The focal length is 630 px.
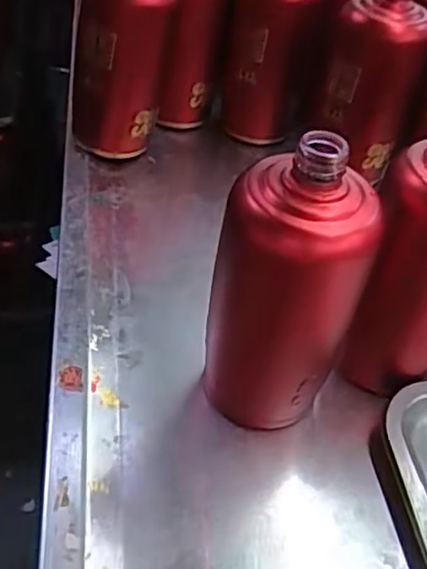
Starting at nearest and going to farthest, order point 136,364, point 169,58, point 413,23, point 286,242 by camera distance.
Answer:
point 286,242
point 136,364
point 413,23
point 169,58

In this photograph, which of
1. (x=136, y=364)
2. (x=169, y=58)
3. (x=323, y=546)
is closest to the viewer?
(x=323, y=546)

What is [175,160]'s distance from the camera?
632mm

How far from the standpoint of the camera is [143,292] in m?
0.49

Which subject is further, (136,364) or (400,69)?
(400,69)

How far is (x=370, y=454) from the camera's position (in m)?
0.41

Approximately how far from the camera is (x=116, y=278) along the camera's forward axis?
1.612 ft

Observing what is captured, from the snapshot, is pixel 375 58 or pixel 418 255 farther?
pixel 375 58

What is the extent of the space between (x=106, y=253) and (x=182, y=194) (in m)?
0.12

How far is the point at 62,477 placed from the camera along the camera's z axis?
1.207 feet

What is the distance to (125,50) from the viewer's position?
53.5 cm

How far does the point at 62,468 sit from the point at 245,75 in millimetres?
422

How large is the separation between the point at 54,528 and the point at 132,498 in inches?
1.83

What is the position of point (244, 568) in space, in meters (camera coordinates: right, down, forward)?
(0.017, 0.154, 0.348)

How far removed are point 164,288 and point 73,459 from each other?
16.6 centimetres

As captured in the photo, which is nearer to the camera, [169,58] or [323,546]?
[323,546]

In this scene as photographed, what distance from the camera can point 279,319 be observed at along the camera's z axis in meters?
0.35

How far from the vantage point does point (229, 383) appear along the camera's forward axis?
0.40 metres

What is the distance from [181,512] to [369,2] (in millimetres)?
453

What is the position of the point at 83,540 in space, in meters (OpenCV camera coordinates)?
(-0.071, 0.139, 0.347)

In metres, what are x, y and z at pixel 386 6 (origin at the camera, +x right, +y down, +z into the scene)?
(0.151, -0.243, 0.544)

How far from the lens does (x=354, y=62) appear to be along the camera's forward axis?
1.777 feet

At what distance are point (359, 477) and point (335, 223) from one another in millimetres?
178
